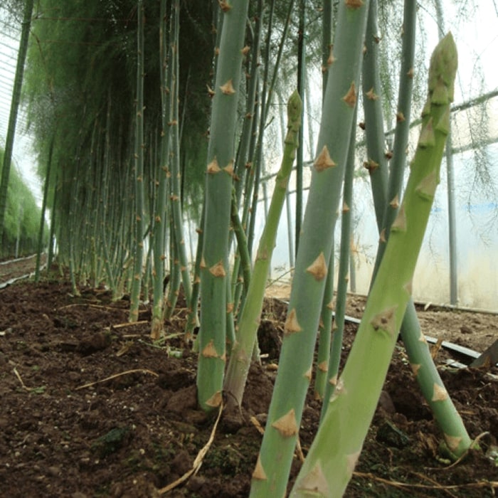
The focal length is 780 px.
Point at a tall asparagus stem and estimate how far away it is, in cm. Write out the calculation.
Position in the image: (311, 256)
Edges: (272, 494), (357, 3)
Apparent size = √((357 - 272)² + (494 - 3)²) = 498 px
Real size ≈ 26.6 cm
Depth = focal length × real size / apparent size = 780 × 26.6 / 498 = 41.7 cm
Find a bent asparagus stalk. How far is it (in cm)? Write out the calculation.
Position in the image: (263, 264)
Edges: (229, 405), (297, 93)
Apparent size = √((297 - 229)² + (405 - 93)²) = 319 px
Real size ≈ 23.2 cm
Depth = focal length × real size / apparent size = 780 × 23.2 / 319 = 56.7 cm
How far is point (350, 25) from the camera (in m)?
0.41
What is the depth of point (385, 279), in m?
0.39
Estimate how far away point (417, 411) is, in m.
0.67
